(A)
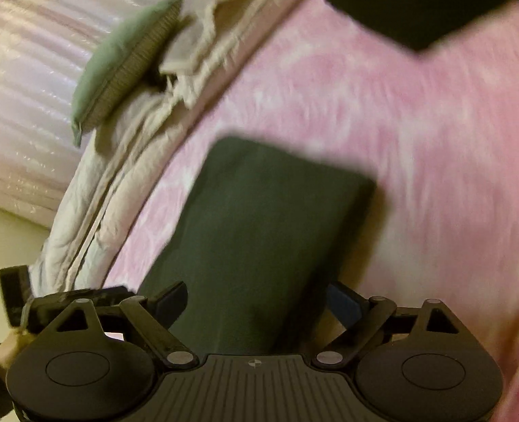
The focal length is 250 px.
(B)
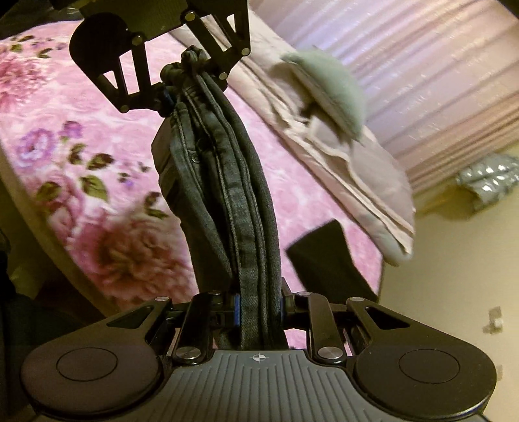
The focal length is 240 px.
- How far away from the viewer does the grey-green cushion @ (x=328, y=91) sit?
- approx. 69.1 centimetres
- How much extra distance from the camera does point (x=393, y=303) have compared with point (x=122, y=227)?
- approx. 121.6 centimetres
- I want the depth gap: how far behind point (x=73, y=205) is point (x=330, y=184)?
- approx. 51.7 centimetres
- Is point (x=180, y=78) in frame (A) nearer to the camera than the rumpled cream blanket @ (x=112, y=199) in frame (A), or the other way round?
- point (x=180, y=78) in frame (A)
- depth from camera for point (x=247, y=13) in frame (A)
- approx. 41.0 centimetres
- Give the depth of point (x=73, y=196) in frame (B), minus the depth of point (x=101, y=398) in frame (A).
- 31.1 centimetres
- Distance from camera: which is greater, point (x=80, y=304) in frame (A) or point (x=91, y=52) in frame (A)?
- point (x=91, y=52) in frame (A)
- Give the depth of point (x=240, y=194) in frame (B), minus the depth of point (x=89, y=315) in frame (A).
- 3.9 centimetres
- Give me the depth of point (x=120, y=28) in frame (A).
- approx. 36.8 centimetres
